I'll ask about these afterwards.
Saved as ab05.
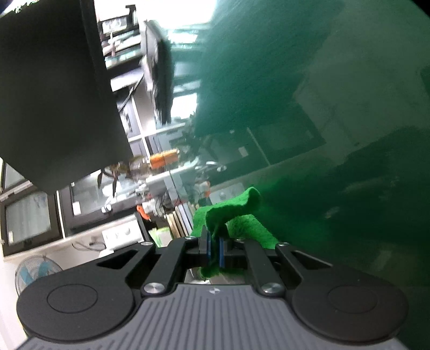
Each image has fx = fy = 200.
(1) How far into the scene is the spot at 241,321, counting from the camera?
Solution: about 43 mm
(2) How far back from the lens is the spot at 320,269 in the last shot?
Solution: about 62 mm
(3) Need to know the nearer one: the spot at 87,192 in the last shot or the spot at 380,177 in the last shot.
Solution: the spot at 380,177 in the last shot
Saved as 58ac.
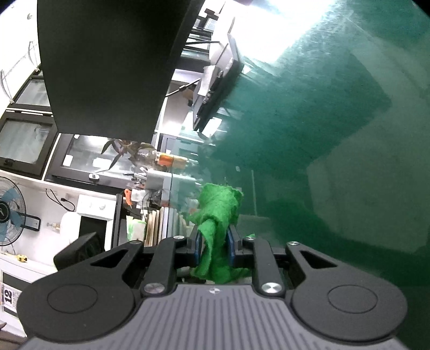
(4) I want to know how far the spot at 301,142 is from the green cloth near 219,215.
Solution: about 96 mm
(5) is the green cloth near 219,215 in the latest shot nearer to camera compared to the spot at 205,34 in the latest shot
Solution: yes
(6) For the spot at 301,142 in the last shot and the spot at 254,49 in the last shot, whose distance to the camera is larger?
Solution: the spot at 254,49 in the last shot
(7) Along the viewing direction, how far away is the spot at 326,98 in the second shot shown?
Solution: about 136 mm
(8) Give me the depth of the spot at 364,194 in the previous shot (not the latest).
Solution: about 69 mm
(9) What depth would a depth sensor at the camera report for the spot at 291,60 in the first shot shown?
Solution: about 81 mm
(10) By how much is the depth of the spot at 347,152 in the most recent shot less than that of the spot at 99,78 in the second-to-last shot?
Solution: 181 mm
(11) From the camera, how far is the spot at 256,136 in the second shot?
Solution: about 234 mm
